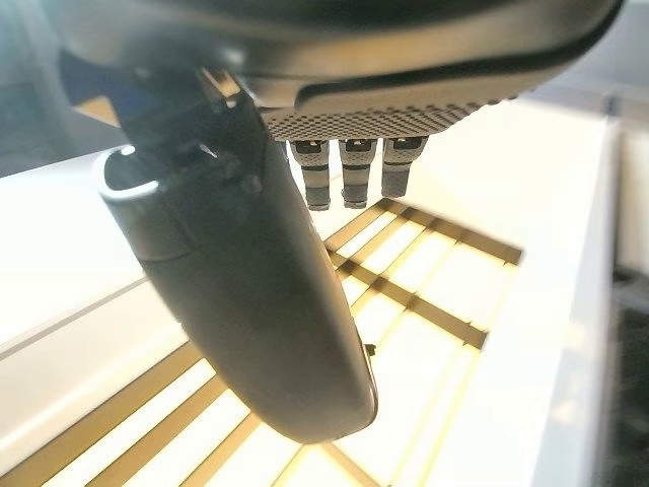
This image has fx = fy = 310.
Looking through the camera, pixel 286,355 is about 3in away.
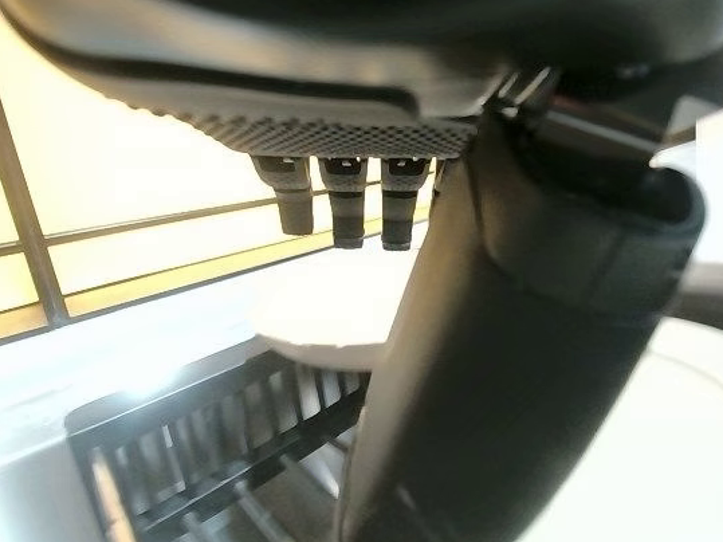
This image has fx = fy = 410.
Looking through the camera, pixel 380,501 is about 3in away.
